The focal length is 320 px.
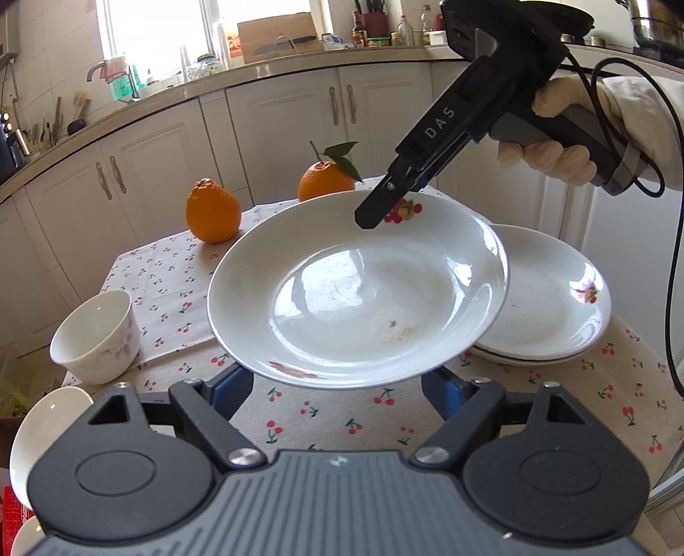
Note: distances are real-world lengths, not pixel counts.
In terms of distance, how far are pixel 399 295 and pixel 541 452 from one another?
0.139m

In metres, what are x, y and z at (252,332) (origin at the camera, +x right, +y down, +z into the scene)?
(-0.046, 0.024, 0.166)

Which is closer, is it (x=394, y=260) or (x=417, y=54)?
(x=394, y=260)

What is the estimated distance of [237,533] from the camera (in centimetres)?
3.6

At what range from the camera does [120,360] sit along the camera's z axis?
9.36 inches

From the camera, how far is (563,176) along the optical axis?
0.170 m

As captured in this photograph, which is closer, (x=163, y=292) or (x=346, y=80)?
(x=163, y=292)

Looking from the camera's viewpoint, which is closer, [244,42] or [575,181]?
[575,181]

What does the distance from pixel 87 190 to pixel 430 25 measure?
1547mm

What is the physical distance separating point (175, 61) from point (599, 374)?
5.698ft

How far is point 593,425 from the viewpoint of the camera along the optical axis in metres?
0.055

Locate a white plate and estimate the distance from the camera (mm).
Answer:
[359,295], 190 mm

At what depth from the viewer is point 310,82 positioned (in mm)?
906

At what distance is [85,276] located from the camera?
971 millimetres

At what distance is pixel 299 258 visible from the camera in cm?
22.2

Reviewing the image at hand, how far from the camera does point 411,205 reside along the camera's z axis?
0.221 metres

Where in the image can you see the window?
(171, 47)

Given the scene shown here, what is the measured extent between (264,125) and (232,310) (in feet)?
3.195

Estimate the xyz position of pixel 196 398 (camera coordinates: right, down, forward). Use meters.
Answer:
(-0.042, 0.033, 0.084)
